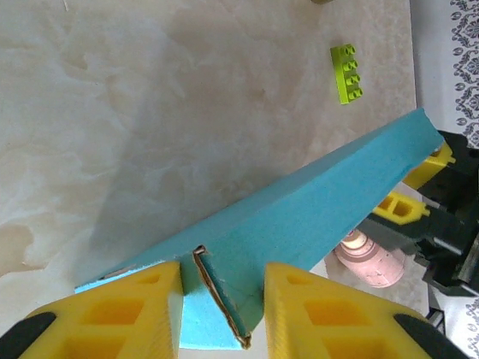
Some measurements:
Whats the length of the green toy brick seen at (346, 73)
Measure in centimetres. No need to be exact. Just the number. 6
